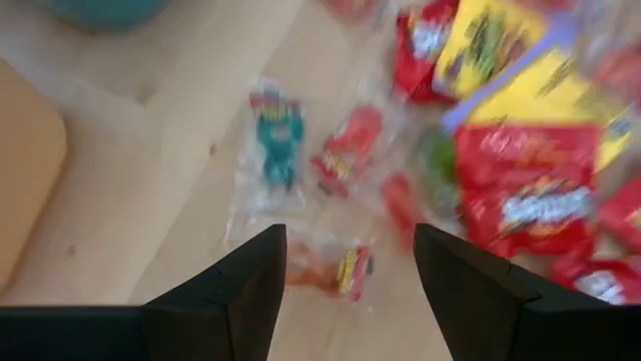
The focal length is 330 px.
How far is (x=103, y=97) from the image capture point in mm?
175

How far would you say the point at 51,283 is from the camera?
0.154 m

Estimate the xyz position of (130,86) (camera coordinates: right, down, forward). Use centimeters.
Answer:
(-10.6, -5.4, 17.8)

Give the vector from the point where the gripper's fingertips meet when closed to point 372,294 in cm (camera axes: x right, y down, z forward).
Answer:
(1.4, 3.6, 5.3)

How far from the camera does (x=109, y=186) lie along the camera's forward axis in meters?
0.166

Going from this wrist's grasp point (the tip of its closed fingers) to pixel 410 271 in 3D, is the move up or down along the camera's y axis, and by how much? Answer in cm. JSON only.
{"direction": "down", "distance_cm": 2.5}

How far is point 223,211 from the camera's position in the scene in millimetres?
166

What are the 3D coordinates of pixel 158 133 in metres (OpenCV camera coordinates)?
(-0.088, -0.027, 0.173)

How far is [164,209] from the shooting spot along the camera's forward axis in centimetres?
16.5

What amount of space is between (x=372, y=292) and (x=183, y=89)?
0.149 m

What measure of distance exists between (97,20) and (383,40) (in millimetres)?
158

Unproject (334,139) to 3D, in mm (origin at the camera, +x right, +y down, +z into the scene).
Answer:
(6, -23, 172)

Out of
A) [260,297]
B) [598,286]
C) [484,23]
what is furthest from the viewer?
[484,23]

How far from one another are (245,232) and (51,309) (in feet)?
0.425

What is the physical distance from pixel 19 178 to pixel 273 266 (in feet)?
0.420

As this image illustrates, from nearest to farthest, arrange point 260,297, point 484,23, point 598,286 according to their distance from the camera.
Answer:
point 260,297, point 598,286, point 484,23

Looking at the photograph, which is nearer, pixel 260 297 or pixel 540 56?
pixel 260 297

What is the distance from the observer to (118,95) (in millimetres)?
176

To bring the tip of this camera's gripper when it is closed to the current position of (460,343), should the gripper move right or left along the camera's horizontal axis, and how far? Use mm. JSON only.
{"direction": "right", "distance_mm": 23}

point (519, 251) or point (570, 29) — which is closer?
point (519, 251)

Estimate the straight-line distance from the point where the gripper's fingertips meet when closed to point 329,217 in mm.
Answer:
57

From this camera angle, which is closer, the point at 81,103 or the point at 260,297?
the point at 260,297

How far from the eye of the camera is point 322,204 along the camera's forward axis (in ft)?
0.547

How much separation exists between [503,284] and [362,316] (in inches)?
4.19

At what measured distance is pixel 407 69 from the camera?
0.586ft

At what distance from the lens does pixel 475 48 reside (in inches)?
6.99

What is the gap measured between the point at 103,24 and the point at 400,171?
179 millimetres
